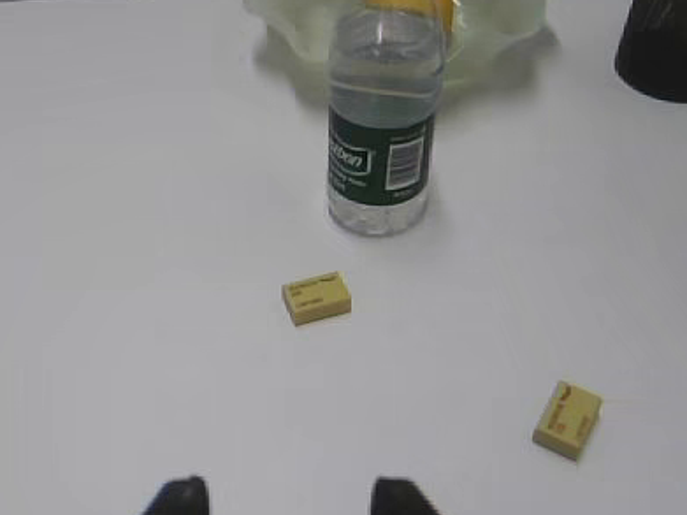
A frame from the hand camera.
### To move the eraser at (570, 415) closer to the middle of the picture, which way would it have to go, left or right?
Left.

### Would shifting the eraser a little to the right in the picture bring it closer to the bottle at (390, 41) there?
No.

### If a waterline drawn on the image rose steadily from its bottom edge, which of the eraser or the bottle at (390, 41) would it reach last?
The bottle.

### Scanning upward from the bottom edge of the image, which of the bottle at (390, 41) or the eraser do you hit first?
The eraser.

